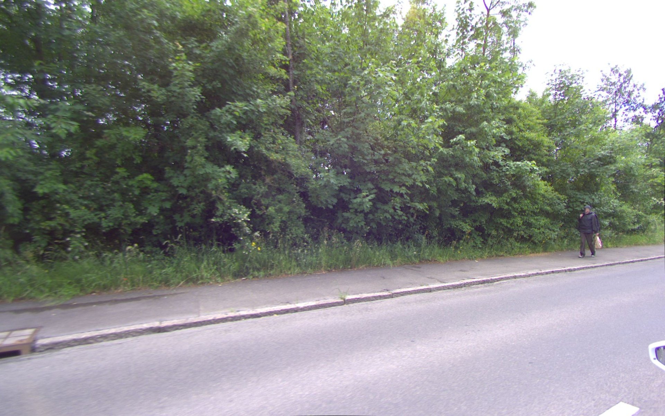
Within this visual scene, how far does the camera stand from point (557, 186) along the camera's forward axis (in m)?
13.4

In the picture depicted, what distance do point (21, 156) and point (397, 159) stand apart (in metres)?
7.33

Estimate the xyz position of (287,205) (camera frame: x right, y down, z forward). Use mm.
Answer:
(-1029, -105, 7429)

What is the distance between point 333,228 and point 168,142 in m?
4.19

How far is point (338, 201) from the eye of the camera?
31.6 feet

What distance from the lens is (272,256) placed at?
726cm

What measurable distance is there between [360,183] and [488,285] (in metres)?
3.69

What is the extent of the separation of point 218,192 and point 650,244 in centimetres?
1854

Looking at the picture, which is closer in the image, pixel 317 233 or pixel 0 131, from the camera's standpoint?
pixel 0 131

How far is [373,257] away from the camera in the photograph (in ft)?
26.7

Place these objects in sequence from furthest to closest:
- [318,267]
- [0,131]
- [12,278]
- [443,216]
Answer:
[443,216], [318,267], [12,278], [0,131]

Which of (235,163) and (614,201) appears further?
(614,201)

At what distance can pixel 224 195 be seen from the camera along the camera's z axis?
683 centimetres

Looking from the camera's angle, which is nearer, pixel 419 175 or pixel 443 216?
pixel 419 175

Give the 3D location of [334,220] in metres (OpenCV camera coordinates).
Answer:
(-0.02, 0.24, 8.92)

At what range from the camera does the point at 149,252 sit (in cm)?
659

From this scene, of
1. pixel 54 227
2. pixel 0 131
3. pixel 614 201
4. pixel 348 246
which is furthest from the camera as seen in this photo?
pixel 614 201

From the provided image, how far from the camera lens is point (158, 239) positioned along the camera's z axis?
23.8ft

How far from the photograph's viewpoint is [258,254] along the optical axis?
6973 millimetres

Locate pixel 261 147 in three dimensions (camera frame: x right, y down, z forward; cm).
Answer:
(-147, -121, 682)

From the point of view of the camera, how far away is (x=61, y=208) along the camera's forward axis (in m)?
5.57

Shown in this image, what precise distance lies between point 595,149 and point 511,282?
31.5 feet

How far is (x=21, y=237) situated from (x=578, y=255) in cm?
1500
